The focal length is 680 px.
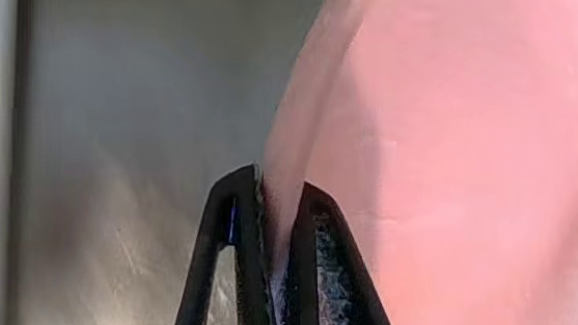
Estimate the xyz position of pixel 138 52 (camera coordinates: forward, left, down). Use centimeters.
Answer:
(39.7, 9.0, -6.5)

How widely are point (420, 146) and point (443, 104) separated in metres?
0.011

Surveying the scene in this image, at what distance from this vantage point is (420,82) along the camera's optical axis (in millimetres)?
159

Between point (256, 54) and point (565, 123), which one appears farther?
point (256, 54)

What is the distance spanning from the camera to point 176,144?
0.401 metres

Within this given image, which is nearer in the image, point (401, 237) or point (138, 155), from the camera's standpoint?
point (401, 237)

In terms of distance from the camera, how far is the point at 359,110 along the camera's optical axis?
0.151 m

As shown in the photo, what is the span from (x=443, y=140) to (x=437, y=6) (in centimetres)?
3.1

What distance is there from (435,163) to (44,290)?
0.855 feet

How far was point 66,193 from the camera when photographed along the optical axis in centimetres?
36.6

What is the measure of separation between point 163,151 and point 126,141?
0.023 metres

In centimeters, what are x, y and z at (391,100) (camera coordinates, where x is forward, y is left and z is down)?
(15.6, -2.2, -1.3)

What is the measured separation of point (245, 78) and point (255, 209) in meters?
0.317

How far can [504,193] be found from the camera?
18.1cm

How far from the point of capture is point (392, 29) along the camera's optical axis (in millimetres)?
151

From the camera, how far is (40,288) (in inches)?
13.84

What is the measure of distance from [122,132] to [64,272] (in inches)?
3.44

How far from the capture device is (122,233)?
37.8cm

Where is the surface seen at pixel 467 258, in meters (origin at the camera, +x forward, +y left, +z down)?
(0.178, -0.044, 0.025)

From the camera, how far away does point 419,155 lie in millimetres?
163
